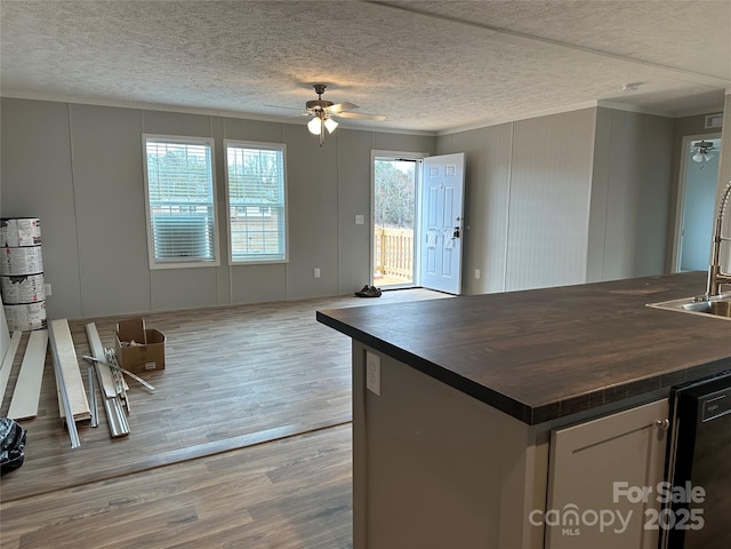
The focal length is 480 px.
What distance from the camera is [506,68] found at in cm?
402

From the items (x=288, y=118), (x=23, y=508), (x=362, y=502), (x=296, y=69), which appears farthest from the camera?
(x=288, y=118)

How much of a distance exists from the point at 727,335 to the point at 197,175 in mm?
5652

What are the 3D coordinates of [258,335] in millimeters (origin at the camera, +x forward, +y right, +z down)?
(4867, -1092, 625)

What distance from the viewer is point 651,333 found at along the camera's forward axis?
1.46 metres

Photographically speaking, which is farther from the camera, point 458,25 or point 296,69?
point 296,69

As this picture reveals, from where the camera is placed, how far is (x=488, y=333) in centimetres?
146

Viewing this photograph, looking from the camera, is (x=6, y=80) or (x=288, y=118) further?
(x=288, y=118)

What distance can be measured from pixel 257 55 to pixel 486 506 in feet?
11.7

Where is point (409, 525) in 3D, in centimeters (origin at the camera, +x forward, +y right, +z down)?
(141, 13, 74)

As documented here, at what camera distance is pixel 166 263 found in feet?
19.1

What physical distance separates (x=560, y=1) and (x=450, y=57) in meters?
1.11

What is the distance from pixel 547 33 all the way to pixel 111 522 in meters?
3.74

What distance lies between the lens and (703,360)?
3.94ft

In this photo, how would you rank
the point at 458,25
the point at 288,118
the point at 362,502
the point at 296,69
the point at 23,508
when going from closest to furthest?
the point at 362,502 → the point at 23,508 → the point at 458,25 → the point at 296,69 → the point at 288,118

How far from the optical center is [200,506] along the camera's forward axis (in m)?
2.10

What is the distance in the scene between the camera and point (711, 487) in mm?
1287

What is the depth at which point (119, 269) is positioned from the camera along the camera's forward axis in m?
5.59

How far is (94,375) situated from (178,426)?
4.10ft

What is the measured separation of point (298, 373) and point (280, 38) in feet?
8.12

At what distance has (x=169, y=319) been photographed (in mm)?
5516

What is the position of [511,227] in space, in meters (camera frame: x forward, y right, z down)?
(6.39, 1.96, -0.64)

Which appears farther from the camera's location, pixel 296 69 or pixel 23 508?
pixel 296 69
